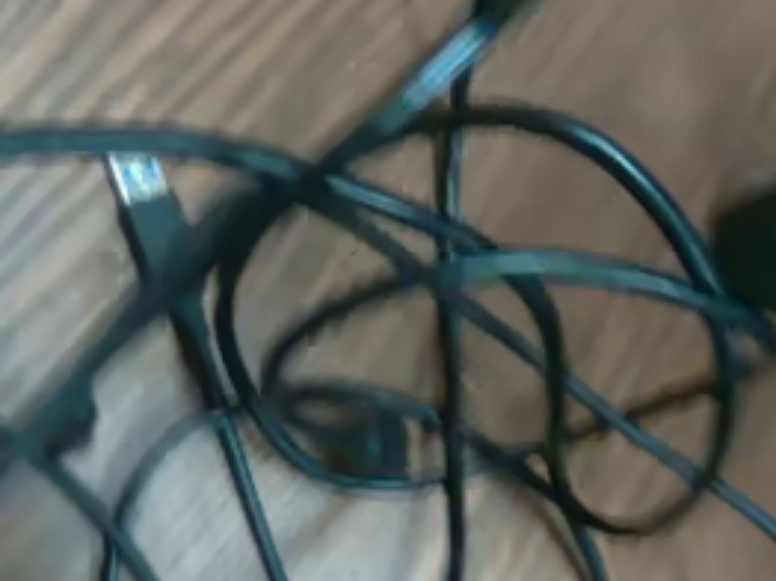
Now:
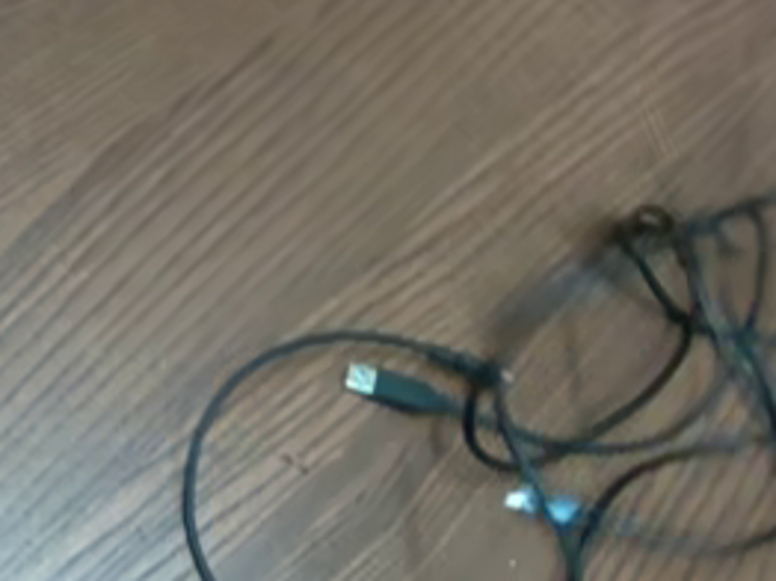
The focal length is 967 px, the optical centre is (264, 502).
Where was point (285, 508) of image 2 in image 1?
[99, 330]
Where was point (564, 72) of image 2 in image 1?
out of view
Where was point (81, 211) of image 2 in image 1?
out of view
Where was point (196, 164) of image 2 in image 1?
out of view
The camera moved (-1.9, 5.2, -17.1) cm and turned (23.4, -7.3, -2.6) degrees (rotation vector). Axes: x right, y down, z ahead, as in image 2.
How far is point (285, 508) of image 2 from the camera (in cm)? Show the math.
Match in image 1: (99, 330)
Lens distortion: small
Corrected for the turn = (99, 330) rotated by (-23.4, 7.3, 2.6) degrees = (223, 726)
Disparity in y = 726 - 508 = 218 px
Pixels from centre = 726 - 502 = 224 px
Depth = (focal length · move down - pixels from centre · move ahead) / disparity = (967 · 5.2 - 224 · (-17.1)) / 218 = (5028.4 - (-3830.4)) / 218 = 8858.8 / 218 = 40.6 cm
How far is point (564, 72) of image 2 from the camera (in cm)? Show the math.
Match in image 1: out of view, so can't triangulate
Depth ≈ 51.8 cm
